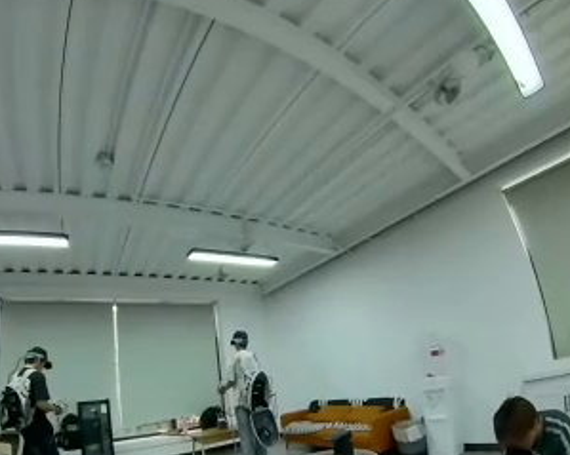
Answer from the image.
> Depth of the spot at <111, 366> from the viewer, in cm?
342.8 cm
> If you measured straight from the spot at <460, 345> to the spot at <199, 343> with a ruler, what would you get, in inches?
153.0 in
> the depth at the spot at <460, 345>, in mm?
2827 mm
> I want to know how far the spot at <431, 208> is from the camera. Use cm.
352.2 cm
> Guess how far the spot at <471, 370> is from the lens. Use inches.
103.9 in
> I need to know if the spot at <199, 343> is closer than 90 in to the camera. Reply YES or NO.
NO
